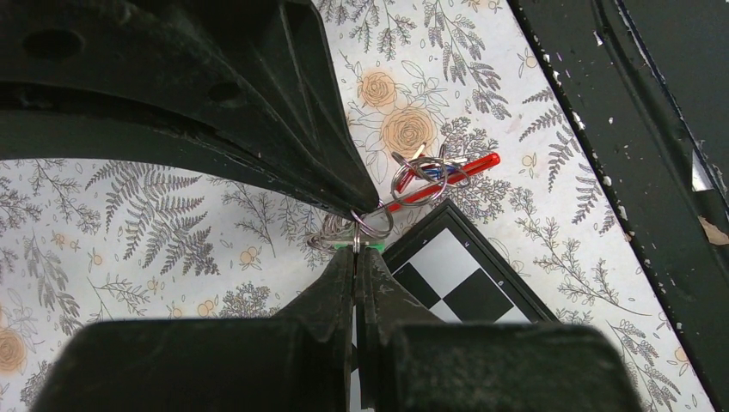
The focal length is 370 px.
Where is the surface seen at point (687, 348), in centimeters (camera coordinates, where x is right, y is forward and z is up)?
(22.7, 25.9, -9.9)

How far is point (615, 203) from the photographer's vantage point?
265 millimetres

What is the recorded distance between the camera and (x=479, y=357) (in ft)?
0.102

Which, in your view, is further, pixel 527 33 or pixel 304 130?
pixel 527 33

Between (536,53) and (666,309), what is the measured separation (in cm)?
20.7

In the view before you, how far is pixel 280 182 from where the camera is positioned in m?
0.119

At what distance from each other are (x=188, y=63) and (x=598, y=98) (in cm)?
28.5

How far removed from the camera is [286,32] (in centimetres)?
11.3

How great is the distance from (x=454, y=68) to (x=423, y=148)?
0.065 metres

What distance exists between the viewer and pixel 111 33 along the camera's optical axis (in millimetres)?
59

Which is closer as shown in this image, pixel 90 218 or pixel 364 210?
pixel 364 210

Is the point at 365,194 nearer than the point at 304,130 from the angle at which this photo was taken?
No

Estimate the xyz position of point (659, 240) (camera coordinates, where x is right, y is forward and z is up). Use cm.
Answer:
(20.9, 26.0, -2.2)

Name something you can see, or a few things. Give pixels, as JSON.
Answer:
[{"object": "blue key", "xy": [434, 172]}, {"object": "green-tagged key", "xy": [381, 244]}]

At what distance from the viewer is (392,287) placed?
0.097 meters

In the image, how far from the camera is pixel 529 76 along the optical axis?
27.2 cm

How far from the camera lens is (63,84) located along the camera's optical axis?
6.5cm

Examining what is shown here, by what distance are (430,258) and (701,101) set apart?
21.6 cm
